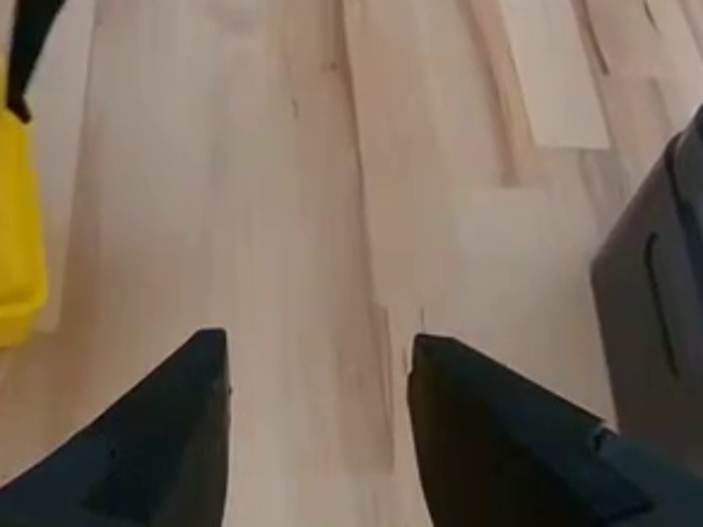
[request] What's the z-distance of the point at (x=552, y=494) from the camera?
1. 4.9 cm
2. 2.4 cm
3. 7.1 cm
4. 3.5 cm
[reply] 3
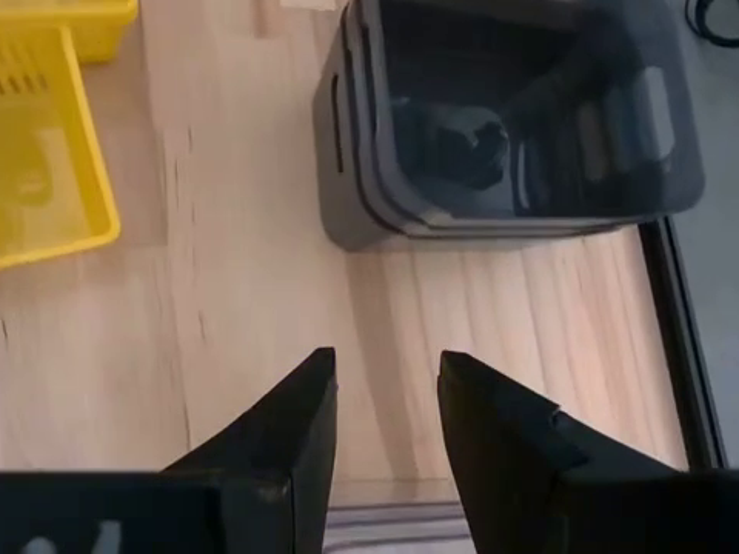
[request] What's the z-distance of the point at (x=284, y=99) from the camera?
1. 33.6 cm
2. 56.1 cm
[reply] 1
